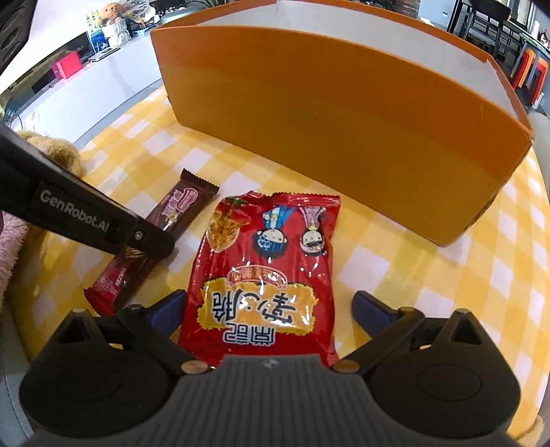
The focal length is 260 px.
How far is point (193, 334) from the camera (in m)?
0.124
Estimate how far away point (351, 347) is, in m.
0.135
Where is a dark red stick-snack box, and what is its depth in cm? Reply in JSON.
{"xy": [127, 272], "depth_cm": 15.1}
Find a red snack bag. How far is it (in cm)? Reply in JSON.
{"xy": [260, 291], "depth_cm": 13.3}
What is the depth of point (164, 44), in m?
0.165
